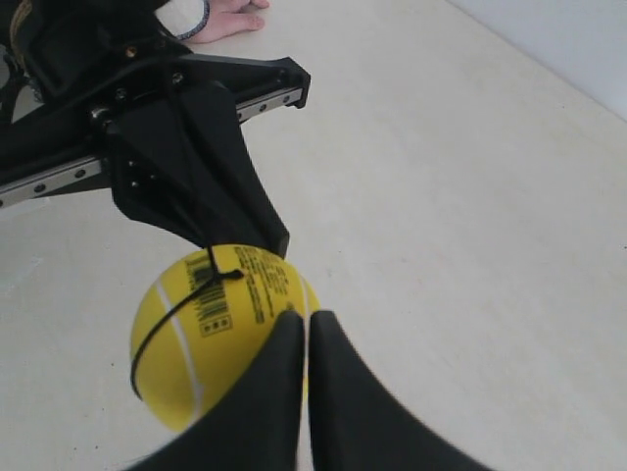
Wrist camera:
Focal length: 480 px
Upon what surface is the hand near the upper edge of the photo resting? The hand is resting on the pale, off-white surface.
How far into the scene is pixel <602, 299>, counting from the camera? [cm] 37.2 cm
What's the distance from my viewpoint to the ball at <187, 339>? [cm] 11.4 cm
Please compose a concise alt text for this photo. Black mechanical gripper fingers around a rounded yellow object with white stripes, above a pale surface.
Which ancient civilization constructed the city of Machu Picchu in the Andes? Machu Picchu was constructed by the Inca civilization.
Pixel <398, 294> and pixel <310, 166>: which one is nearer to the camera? pixel <398, 294>
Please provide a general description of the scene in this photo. The photo shows a close view of black gripper parts above a pale, lightly marked surface. A rounded yellow object with white stripes and black printing is among the gripper parts. Part of a person's hand is visible near the top edge.
